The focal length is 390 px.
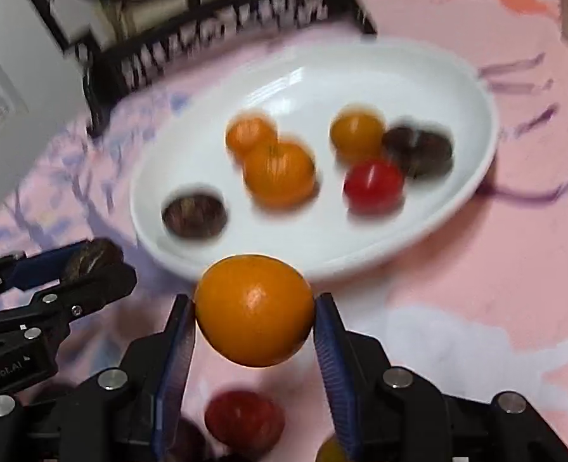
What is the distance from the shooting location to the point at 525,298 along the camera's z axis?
0.519ft

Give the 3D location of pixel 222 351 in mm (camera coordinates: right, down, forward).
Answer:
(-19, 39, 119)

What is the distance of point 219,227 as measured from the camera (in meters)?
0.244

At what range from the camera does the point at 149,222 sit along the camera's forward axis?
0.248 metres

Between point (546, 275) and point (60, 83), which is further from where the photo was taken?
point (60, 83)

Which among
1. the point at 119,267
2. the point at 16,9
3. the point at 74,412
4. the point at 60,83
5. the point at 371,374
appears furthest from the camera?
the point at 60,83

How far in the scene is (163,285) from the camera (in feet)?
0.808

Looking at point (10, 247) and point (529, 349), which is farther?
point (10, 247)

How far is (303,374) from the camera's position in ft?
0.583

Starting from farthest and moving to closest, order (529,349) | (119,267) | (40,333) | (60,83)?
(60,83), (119,267), (529,349), (40,333)

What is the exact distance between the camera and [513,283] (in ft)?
0.545

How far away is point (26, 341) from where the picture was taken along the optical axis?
0.371 feet

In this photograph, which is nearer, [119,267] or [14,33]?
[119,267]

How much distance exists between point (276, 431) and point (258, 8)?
18.56 inches

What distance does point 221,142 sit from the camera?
0.324 metres

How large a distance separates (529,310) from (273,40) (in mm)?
455

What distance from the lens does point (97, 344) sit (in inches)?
9.04

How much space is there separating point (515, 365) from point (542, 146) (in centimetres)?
14.7

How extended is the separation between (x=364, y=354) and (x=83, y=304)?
0.132 m

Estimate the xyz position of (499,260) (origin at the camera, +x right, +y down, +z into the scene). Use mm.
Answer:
(110, 16, 177)

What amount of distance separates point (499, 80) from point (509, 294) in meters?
0.194

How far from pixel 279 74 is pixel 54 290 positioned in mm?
276

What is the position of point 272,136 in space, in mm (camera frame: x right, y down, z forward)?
(-8, -67, 272)
